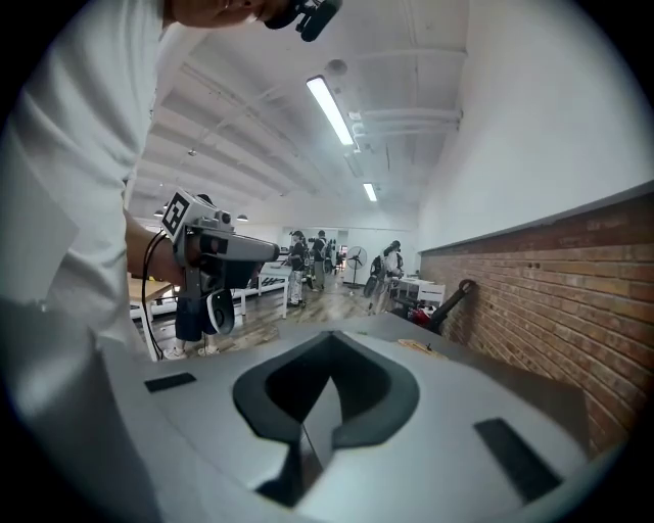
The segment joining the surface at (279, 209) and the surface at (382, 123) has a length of 5.07 m.
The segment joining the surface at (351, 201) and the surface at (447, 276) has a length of 4.20 m.
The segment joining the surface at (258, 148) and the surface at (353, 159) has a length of 2.40 m.
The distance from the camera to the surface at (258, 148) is 3.05 m.
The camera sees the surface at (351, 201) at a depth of 5.41 m.
